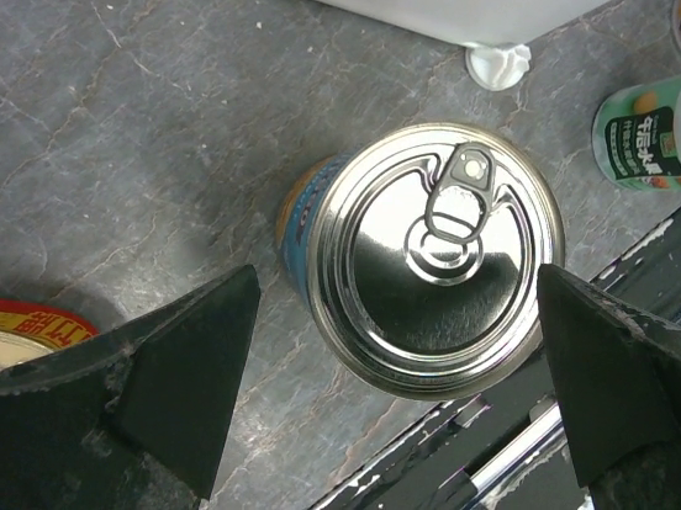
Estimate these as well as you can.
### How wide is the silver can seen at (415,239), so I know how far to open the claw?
About 0.084 m.

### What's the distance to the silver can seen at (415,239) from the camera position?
About 0.145 m.

